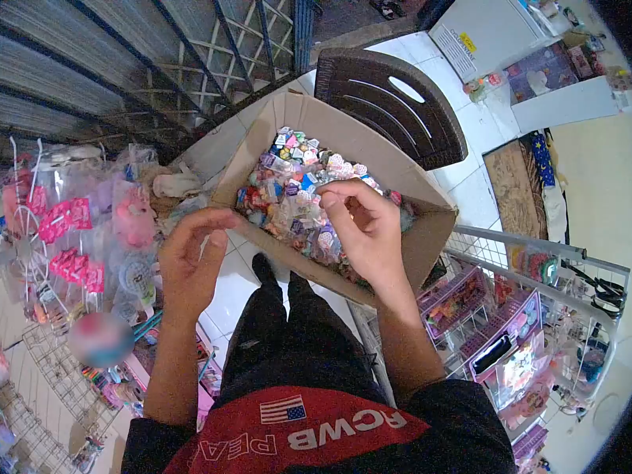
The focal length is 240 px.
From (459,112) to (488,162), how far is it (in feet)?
1.26

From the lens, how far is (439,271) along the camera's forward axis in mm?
879

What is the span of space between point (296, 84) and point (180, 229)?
1.25 meters

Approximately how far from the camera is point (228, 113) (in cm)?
112.2

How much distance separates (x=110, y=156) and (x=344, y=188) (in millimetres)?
610

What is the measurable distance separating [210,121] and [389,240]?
124.6 centimetres

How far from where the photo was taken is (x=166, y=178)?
1.605 ft

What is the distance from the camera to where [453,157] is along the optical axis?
0.48 meters

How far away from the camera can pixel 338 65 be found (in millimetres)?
438

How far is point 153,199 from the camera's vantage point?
466 millimetres

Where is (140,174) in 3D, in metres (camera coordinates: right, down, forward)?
(-0.451, -0.163, 0.497)

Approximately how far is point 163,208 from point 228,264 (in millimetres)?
799

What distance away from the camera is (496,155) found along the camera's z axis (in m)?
1.25

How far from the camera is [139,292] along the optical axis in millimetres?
333

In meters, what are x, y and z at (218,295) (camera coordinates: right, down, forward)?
(-0.539, 0.331, 1.260)

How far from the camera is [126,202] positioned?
0.29 m

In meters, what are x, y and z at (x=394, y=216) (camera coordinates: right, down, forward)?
(0.081, -0.021, 0.244)
